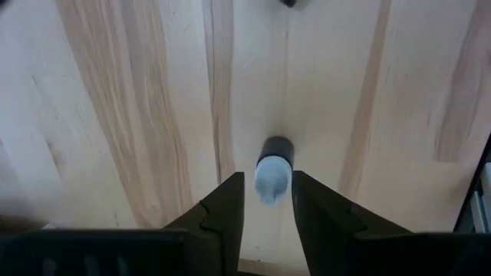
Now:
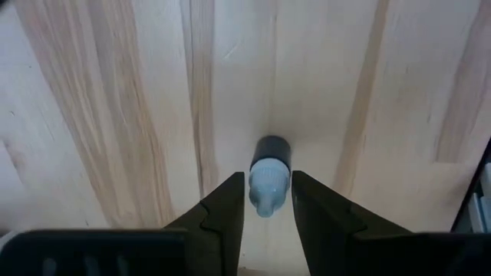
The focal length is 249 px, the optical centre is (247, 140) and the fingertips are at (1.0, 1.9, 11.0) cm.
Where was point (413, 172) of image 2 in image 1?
[415, 171]
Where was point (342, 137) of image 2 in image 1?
[347, 137]
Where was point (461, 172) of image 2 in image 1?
[461, 172]
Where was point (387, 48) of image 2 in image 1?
[389, 55]
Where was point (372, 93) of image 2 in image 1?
[375, 97]
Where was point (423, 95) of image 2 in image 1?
[423, 99]
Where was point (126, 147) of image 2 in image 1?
[152, 146]
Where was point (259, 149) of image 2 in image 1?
[265, 148]
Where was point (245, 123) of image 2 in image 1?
[259, 123]
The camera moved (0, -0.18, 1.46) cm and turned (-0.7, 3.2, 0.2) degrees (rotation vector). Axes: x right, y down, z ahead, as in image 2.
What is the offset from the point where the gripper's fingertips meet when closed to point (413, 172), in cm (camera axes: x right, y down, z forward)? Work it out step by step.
In image 1: (415, 171)
Lens distortion: small
Without the rotation = (415, 171) rotated by (0.7, -3.2, -0.2) degrees = (395, 166)
Shift in x = 395 − 413 = -18 px
Pixels from centre = 395 − 247 = 148 px
Depth = (focal length × move right − pixels from centre × move ahead) ÷ shift = (249 × 0 − 148 × 1.46) ÷ (-18) = (0 − 216.08) ÷ (-18) = -216.08 ÷ (-18) = 12.0 cm
Right of the camera = (x − centre x) × depth ÷ focal length = (413 − 247) × 12.0 ÷ 249 = 8.0 cm
Down from the camera = (y − centre y) × depth ÷ focal length = (172 − 140) × 12.0 ÷ 249 = 1.5 cm
Offset = (right, down, depth) − fingertips = (8.0, 1.5, 12.0) − (1.0, 1.9, 11.0) = (7.0, -0.4, 1.0) cm
Between the fingers? no
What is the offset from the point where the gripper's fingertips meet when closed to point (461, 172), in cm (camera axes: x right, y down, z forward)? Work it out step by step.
In image 1: (461, 172)
Lens distortion: small
Without the rotation = (461, 172) rotated by (0.7, -3.2, -0.2) degrees = (438, 167)
Shift in x = 438 − 461 = -23 px
Pixels from centre = 438 − 247 = 191 px
Depth = (focal length × move right − pixels from centre × move ahead) ÷ shift = (249 × 0 − 191 × 1.46) ÷ (-23) = (0 − 278.86) ÷ (-23) = -278.86 ÷ (-23) = 12.1 cm
Right of the camera = (x − centre x) × depth ÷ focal length = (461 − 247) × 12.1 ÷ 249 = 10.4 cm
Down from the camera = (y − centre y) × depth ÷ focal length = (172 − 140) × 12.1 ÷ 249 = 1.6 cm
Offset = (right, down, depth) − fingertips = (10.4, 1.6, 12.1) − (1.0, 1.9, 11.0) = (9.4, -0.3, 1.1) cm
Between the fingers? no
